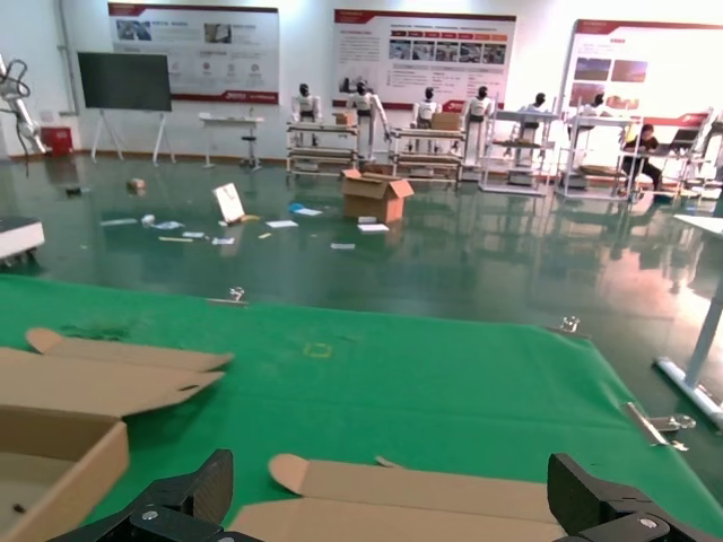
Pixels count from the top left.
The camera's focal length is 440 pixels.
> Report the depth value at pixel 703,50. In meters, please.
Approximately 5.290 meters.
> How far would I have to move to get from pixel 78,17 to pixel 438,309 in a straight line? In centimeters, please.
Approximately 695.4 centimeters.
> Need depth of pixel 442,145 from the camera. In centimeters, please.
Approximately 591.6 centimeters.
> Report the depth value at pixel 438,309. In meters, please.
Approximately 2.757 meters.
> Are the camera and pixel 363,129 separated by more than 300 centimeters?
Yes.
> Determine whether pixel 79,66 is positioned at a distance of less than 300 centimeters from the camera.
No.
